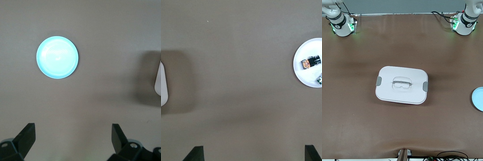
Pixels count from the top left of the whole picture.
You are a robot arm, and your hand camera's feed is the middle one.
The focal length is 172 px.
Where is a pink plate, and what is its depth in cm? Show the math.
Position in the image: (318, 48)
Edges: (318, 38), (318, 87)
Apparent span = 87 − 38 = 49 px
True span ≈ 18.5 cm
Depth = focal length × true span ÷ apparent span = 172 × 18.5 ÷ 49 = 64.9 cm
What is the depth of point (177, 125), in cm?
71.7
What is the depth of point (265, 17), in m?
0.63
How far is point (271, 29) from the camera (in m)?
0.64
